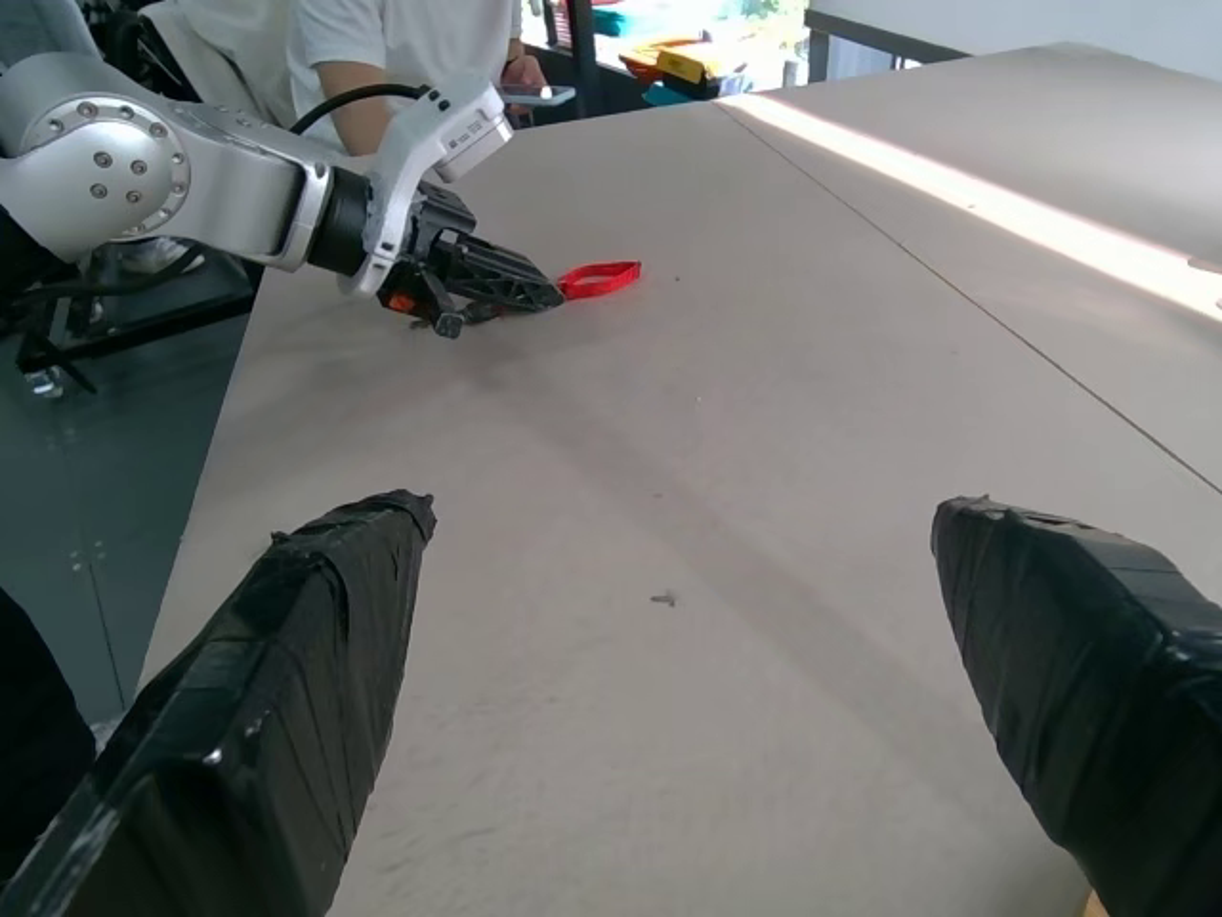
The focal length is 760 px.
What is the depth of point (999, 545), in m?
0.083
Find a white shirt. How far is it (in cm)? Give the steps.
Pixel: (422, 39)
Edge pixels: (289, 58), (505, 58)
Size in pixels = 505 - 289 = 216 px
True size: about 29.8 cm
Distance from the camera = focal length * true size / size in pixels = 760 * 29.8 / 216 = 104.9 cm
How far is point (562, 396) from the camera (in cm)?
35.5
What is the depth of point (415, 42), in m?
0.987
